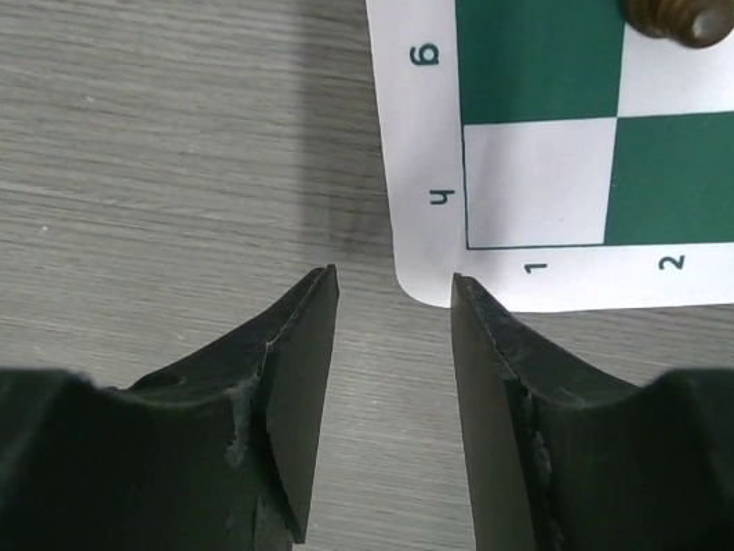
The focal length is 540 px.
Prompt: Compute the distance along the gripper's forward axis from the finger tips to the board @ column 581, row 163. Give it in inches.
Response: about 0.7 inches

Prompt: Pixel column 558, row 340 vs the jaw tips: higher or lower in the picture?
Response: lower

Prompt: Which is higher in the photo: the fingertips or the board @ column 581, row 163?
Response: the board @ column 581, row 163

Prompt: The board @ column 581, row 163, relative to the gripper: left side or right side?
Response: right

